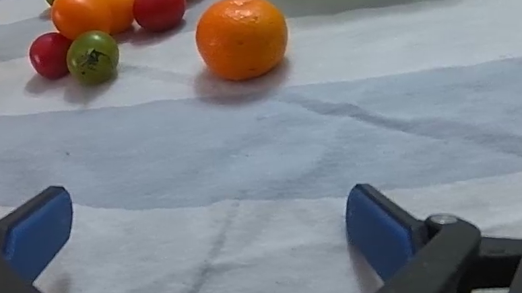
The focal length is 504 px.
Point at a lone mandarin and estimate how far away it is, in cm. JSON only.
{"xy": [241, 37], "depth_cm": 21.1}
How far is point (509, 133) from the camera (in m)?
0.158
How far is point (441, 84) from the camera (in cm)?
18.9
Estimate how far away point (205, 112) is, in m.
0.212
